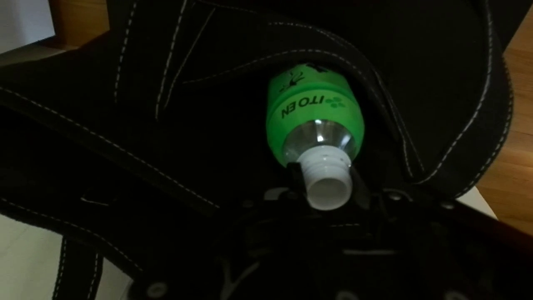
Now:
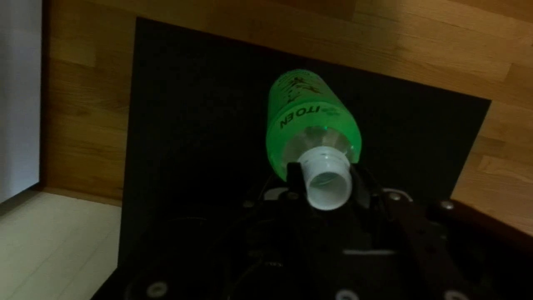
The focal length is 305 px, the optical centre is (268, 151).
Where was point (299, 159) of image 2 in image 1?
moved
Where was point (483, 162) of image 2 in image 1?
out of view
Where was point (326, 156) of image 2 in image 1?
moved
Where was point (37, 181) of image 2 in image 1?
[53, 33]
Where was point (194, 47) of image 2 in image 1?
out of view
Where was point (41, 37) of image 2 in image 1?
out of view
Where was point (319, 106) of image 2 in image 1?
moved
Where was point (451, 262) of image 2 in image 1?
on the gripper
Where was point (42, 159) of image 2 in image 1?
[54, 12]
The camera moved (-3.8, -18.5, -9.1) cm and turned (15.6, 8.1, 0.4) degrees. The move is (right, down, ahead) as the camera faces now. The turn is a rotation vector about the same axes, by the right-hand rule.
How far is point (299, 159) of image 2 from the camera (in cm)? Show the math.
Match in image 1: it moved, so can't triangulate
Estimated depth ≈ 18.2 cm
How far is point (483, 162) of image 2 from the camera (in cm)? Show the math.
Match in image 1: out of view, so can't triangulate
Estimated depth ≈ 97.7 cm
